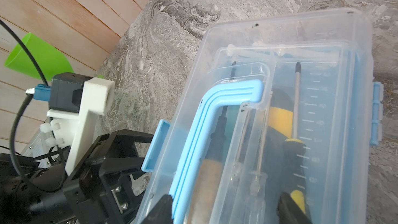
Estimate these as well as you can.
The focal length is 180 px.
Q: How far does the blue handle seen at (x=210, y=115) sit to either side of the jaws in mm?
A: Left by 9 millimetres
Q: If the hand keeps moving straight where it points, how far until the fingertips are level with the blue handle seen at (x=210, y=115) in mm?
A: About 64 millimetres
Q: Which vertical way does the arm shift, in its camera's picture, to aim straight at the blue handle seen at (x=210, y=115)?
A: Up
